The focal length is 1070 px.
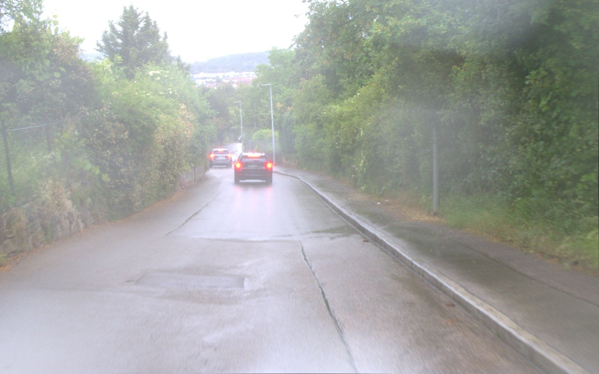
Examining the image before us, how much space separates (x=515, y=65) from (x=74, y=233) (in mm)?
7848

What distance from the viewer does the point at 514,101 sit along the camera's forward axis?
50.4 ft

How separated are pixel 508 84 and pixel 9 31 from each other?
1001cm

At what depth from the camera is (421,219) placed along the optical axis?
66.3ft

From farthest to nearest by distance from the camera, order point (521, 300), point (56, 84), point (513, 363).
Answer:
point (56, 84) > point (521, 300) > point (513, 363)

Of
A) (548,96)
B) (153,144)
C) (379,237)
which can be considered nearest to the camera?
(548,96)

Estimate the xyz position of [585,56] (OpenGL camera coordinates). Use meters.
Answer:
(3.43, 1.50, -12.75)

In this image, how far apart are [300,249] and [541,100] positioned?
173 inches

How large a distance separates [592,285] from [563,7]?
123 inches

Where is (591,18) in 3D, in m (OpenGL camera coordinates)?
(3.11, 1.74, -11.33)

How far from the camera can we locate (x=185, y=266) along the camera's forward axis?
13944mm

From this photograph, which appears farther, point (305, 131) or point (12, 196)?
point (305, 131)

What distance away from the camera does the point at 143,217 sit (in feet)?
76.4

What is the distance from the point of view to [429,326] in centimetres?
940

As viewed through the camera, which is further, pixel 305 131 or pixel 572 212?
pixel 305 131

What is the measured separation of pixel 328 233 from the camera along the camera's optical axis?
19709mm

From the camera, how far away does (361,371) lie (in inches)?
292

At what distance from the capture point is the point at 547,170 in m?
14.7

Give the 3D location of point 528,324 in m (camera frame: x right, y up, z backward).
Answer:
(1.84, -1.12, -8.51)

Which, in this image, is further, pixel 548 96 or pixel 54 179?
pixel 54 179

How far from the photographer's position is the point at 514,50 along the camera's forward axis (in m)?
15.6

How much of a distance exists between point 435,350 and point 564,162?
223 inches

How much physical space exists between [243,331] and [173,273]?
363 cm
